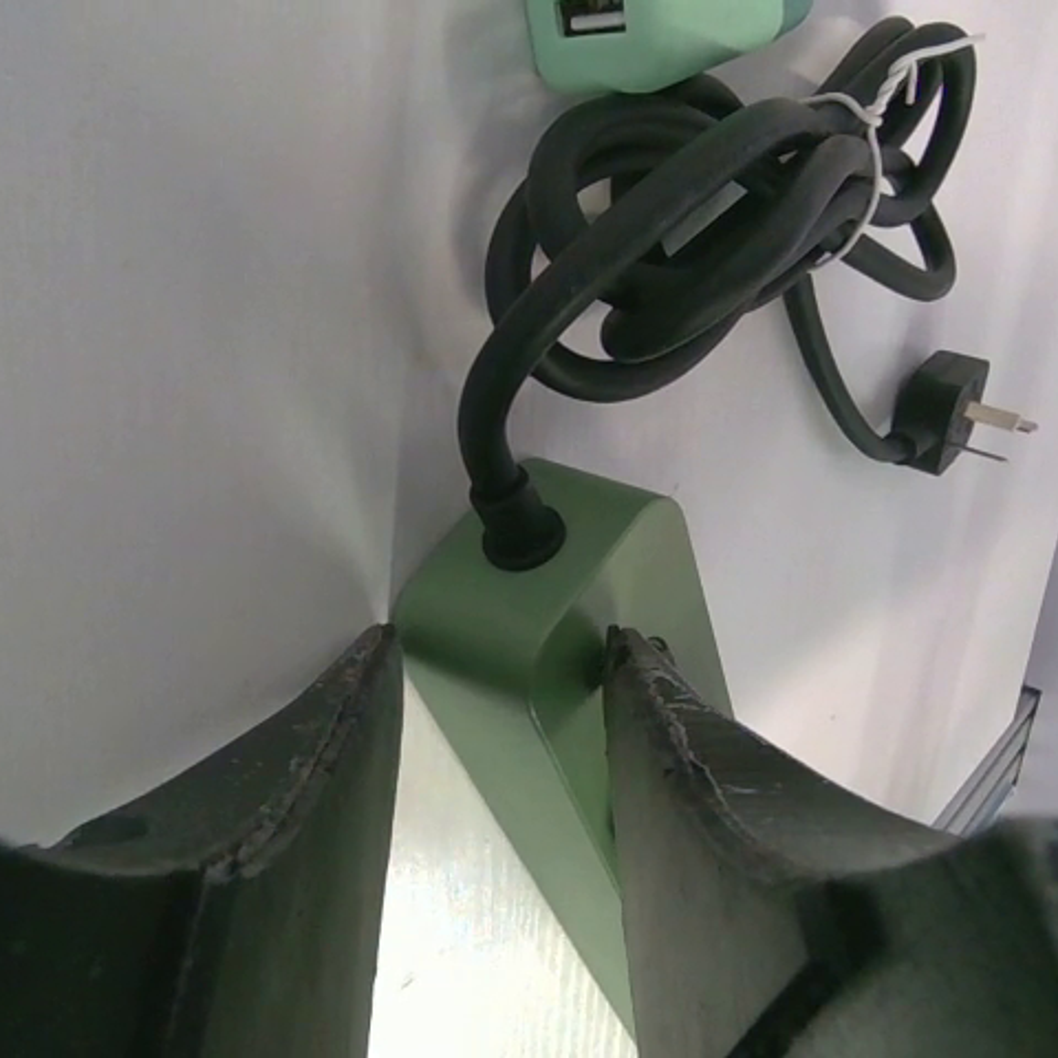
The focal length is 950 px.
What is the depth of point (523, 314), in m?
0.122
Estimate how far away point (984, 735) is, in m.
0.599
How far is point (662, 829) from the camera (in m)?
0.083
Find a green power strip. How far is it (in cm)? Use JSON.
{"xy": [613, 54], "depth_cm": 14.1}
